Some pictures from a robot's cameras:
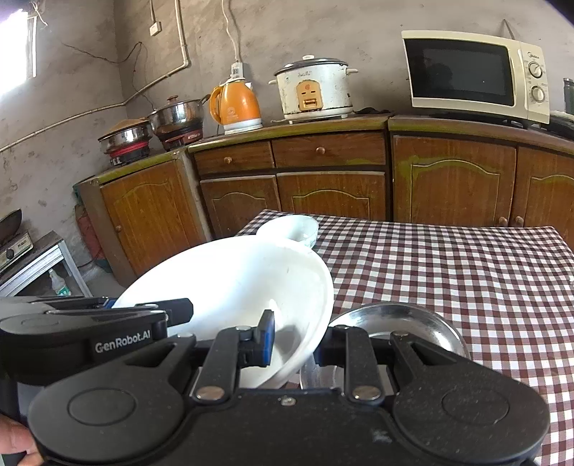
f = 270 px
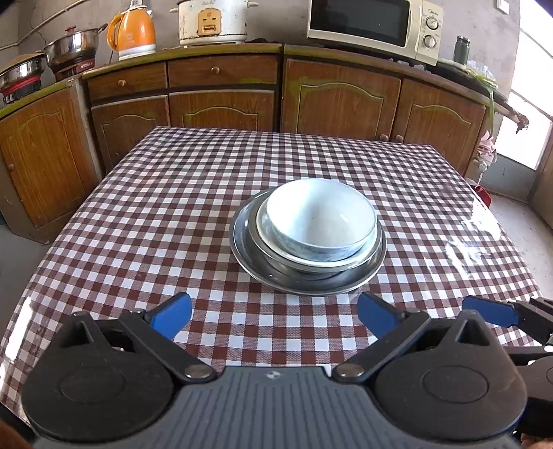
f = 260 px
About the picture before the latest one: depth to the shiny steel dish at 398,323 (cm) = 35
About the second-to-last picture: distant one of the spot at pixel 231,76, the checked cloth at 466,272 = spot at pixel 231,76
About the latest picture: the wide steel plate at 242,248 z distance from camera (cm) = 32
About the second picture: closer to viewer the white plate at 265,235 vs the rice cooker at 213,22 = white plate
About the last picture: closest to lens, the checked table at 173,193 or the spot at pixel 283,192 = spot at pixel 283,192
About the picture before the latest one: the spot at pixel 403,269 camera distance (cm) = 47
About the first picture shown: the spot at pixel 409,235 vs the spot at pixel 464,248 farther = spot at pixel 409,235
